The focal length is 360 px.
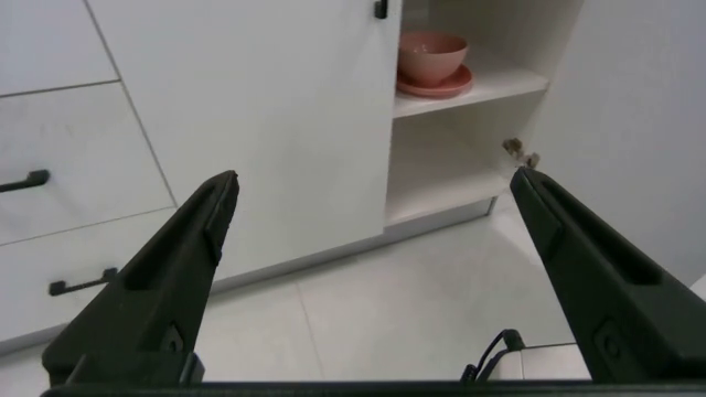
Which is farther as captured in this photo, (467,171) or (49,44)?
(467,171)

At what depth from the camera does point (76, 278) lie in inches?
24.08

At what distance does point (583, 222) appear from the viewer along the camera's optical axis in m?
0.10

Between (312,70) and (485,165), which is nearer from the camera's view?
(312,70)

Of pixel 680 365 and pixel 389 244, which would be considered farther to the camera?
pixel 389 244

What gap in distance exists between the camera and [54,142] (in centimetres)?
47.2

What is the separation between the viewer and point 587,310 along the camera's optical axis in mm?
90

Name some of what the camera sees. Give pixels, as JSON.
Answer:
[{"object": "thin black cable", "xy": [489, 347]}]

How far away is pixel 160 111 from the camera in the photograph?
1.608ft

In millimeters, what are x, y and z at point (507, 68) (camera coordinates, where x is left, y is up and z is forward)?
(-345, 296, 786)

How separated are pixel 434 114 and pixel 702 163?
662 millimetres

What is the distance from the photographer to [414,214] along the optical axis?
0.85 metres

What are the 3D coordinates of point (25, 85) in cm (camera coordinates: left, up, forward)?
(38.6, 14.0, 42.5)

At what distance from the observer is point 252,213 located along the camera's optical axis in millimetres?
653

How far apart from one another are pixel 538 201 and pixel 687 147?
67.4cm

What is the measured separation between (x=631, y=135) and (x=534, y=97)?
0.21m

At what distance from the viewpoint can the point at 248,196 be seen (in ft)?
2.05

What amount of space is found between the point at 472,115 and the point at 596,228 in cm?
93.4
